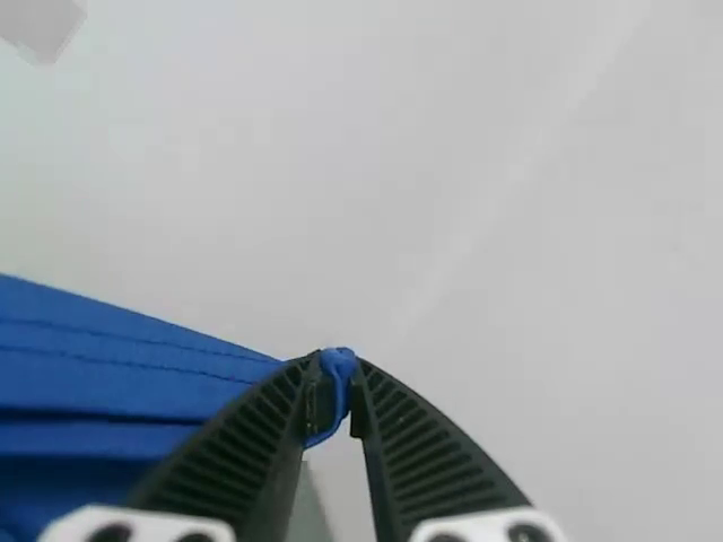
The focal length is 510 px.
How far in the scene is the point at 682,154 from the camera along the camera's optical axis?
492 millimetres

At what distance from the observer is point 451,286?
2.119 feet

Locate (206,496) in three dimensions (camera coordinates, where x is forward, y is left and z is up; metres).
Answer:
(0.083, 0.024, -0.037)

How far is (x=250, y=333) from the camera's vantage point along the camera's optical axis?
2.034 feet

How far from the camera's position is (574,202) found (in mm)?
559

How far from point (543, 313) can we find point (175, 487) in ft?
1.697

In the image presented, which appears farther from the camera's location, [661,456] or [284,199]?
[284,199]

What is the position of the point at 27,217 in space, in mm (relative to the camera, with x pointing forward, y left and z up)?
(477, 305, 46)

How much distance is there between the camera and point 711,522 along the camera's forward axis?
394mm

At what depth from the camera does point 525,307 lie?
0.564 m

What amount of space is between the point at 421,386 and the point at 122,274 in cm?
36.6

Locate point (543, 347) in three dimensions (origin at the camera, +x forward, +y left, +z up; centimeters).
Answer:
(53.5, -19.4, -8.3)

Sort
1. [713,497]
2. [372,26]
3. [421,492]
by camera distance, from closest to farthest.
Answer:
[421,492]
[713,497]
[372,26]

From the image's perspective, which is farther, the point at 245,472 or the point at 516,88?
the point at 516,88

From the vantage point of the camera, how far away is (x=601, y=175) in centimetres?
54.6

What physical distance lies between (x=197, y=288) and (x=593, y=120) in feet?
1.565

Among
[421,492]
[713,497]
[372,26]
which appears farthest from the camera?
[372,26]

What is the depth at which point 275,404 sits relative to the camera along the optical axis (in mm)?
112

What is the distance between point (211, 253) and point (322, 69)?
0.746 feet

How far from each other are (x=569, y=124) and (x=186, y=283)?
1.533ft

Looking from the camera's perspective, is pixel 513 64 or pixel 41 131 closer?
pixel 41 131

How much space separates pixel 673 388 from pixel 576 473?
0.116 meters

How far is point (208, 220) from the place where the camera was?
1.787 ft
